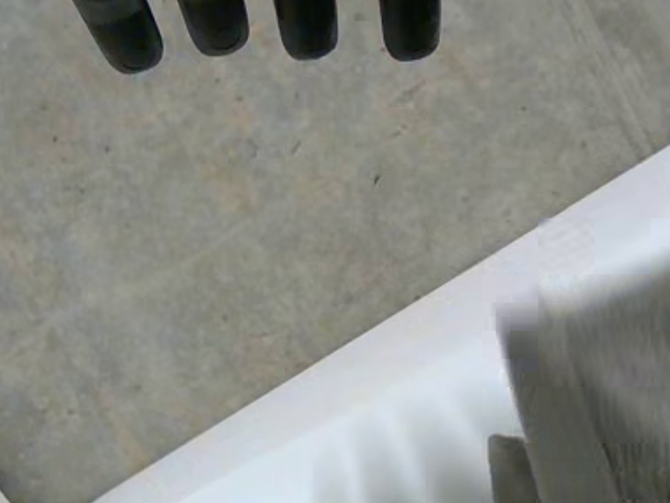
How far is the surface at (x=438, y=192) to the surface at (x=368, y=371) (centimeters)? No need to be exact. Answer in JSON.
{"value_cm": 18}

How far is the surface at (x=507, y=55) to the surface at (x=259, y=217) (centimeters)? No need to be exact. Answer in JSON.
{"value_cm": 23}

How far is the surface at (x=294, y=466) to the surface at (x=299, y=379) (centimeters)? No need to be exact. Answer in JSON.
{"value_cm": 19}

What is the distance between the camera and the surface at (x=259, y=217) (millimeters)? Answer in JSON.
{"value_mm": 541}

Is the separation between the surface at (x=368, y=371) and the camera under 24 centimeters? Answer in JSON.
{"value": false}

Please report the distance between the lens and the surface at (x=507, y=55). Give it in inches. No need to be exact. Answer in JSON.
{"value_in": 21}

